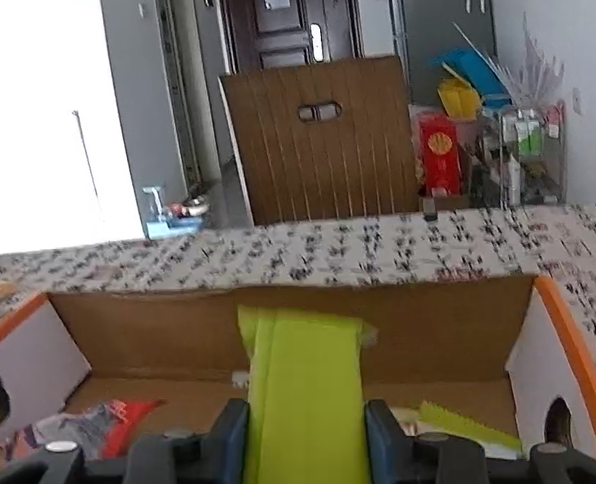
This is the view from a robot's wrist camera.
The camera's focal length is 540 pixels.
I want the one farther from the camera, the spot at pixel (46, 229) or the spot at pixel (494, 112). spot at pixel (46, 229)
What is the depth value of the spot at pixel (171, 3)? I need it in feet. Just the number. 12
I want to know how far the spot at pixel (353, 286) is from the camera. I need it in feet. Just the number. 1
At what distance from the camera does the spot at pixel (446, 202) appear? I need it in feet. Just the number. 6
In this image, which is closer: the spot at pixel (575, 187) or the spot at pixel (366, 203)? spot at pixel (366, 203)
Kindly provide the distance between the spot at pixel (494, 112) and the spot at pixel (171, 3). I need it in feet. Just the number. 9
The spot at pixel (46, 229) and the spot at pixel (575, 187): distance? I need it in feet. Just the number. 9
